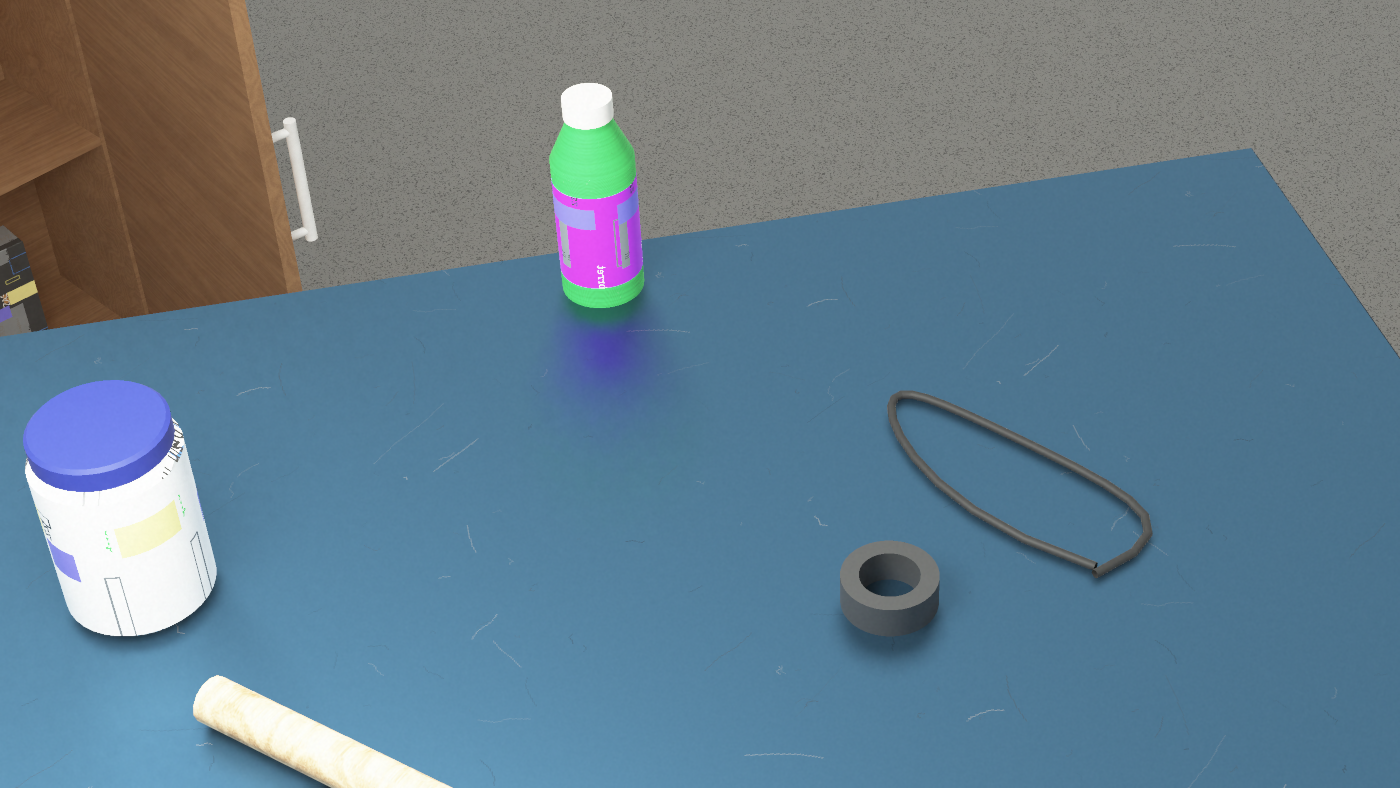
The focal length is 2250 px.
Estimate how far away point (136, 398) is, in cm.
114.4
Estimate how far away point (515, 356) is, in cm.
134.6
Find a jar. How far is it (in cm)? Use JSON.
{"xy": [119, 507], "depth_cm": 111.6}
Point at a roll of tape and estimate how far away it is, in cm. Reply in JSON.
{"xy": [884, 608], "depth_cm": 114.2}
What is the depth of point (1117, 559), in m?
1.182
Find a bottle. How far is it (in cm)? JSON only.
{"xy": [596, 202], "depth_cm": 132.9}
